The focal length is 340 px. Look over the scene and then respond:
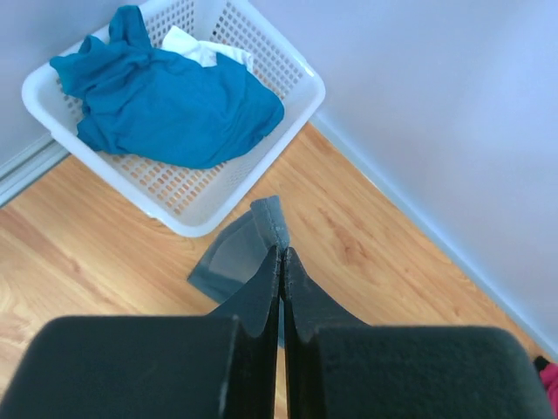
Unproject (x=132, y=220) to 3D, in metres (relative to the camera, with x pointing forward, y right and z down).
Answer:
(0.477, -0.215, 0.012)

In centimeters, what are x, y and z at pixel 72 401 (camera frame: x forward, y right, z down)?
(2.9, -1.8, 1.6)

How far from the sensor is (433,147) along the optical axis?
23.02 inches

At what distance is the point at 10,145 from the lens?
42.9 centimetres

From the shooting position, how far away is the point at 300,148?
0.634m

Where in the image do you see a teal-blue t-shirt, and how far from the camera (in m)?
(166,100), 0.478 m

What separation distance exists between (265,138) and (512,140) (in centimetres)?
37.6

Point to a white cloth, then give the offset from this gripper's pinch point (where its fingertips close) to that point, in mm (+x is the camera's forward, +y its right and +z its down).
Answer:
(196, 48), offset (392, -140, -282)

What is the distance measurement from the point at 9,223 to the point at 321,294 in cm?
47.5

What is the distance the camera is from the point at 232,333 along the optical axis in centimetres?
3.5

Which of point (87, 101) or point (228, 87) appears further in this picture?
point (228, 87)

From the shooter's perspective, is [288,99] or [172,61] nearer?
[172,61]

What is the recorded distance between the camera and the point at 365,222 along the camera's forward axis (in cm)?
65.6

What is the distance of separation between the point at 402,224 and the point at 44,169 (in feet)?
2.033

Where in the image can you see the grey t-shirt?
[231, 258]

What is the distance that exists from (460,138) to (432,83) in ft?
0.346

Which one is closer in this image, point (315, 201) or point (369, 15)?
point (369, 15)

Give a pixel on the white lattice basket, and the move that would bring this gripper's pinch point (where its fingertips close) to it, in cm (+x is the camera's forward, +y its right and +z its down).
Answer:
[200,196], offset (37.1, -12.7, -4.4)

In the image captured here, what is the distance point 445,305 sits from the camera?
2.259 feet

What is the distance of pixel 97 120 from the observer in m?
0.439

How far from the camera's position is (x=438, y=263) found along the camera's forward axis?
28.01 inches
